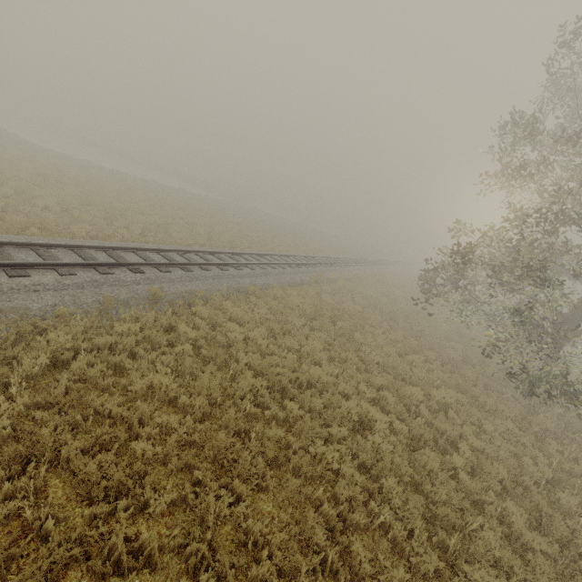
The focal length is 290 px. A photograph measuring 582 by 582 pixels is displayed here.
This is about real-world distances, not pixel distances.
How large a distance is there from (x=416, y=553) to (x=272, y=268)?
1408 cm

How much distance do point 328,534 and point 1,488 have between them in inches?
190

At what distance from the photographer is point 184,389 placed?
6.71 m

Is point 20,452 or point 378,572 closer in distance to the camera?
point 20,452

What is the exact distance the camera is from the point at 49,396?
530 cm

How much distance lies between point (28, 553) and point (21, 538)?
0.22 metres

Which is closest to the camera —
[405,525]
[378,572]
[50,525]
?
[50,525]

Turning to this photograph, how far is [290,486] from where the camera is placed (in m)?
5.17

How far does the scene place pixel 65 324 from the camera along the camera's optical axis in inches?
281

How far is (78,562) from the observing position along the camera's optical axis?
3619 millimetres

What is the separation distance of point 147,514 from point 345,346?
820 centimetres

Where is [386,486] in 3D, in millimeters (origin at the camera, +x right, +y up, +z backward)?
(1973, -4070, -6043)

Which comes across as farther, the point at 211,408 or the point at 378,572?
the point at 211,408

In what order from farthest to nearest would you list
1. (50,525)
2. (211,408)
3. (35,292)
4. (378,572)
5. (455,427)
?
(455,427) → (35,292) → (211,408) → (378,572) → (50,525)

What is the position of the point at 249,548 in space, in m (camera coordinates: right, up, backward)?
(-0.60, -3.71, -4.19)

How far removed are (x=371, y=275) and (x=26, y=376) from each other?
28366 millimetres

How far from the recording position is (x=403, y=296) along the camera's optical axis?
26.2m

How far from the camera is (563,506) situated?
23.4 feet

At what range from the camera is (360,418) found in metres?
7.89

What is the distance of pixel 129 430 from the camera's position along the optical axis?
17.9ft

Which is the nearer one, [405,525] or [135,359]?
[405,525]

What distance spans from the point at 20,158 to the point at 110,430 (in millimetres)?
25773
